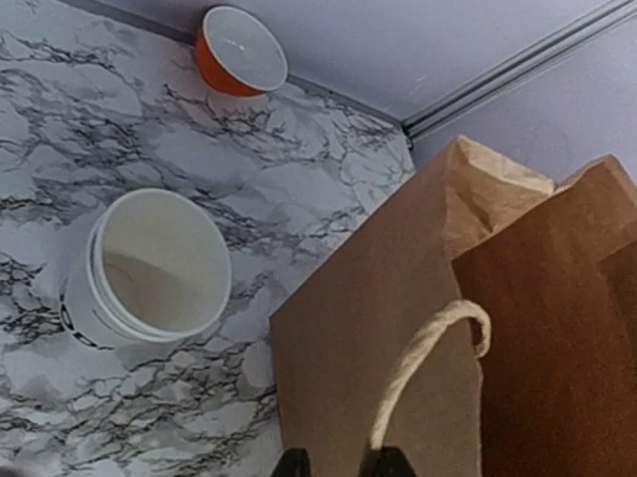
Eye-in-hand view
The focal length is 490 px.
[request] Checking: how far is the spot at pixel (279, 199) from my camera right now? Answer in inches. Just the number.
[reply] 21.6
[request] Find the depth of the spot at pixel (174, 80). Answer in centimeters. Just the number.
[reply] 49.6
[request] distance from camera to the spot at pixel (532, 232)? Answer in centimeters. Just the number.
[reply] 25.0
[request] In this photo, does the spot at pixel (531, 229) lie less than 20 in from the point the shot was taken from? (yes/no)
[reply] Yes.
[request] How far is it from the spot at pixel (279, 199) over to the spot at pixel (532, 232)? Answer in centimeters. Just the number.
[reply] 34.1
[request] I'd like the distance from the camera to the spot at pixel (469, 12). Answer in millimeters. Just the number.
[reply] 620
